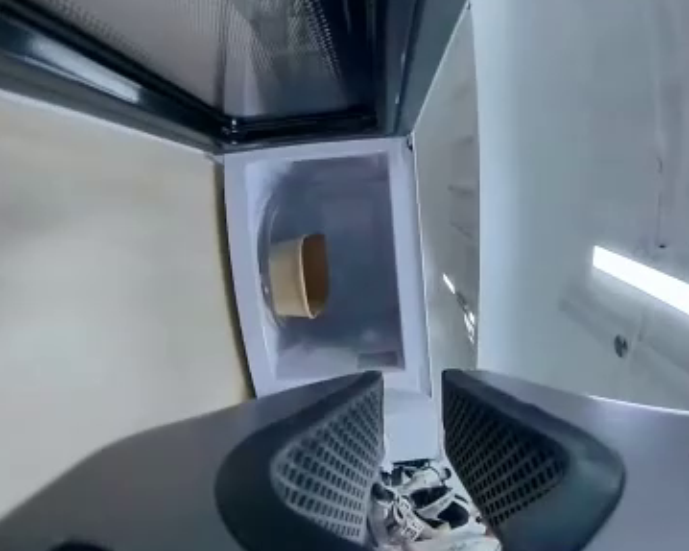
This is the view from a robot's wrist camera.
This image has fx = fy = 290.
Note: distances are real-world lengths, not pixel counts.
### What is the Euclidean distance between point (584, 68) and point (530, 64)?
~70 cm

### checking depth order, point (622, 269) or point (530, 64) nearer the camera?
Point (622, 269)

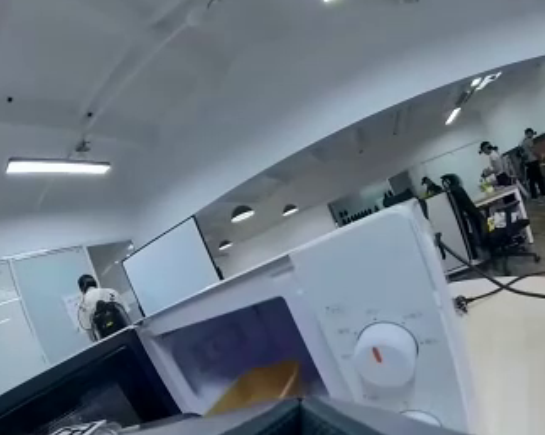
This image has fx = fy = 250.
### What is the Euclidean distance between point (473, 306) and point (358, 164)?
~396 cm

### checking depth order, point (473, 306) or point (318, 167) nearer the camera?
Point (473, 306)

